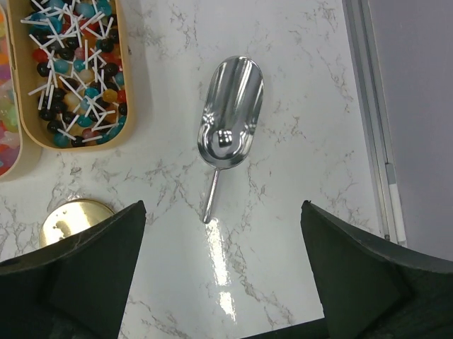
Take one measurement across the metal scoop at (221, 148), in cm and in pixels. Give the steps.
Real span ≈ 20.3 cm
Edge pixels: (203, 221), (244, 57)
Span in pixels = √((244 − 203)² + (221 − 57)²) = 169 px
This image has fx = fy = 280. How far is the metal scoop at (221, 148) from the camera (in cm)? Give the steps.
Depth = focal length × real span ÷ span in pixels = 280 × 20.3 ÷ 169 = 33.6 cm
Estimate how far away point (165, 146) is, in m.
0.322
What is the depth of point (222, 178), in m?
0.331
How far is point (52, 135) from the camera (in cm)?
28.9
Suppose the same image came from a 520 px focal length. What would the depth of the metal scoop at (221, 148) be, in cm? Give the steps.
Depth = focal length × real span ÷ span in pixels = 520 × 20.3 ÷ 169 = 62.5 cm
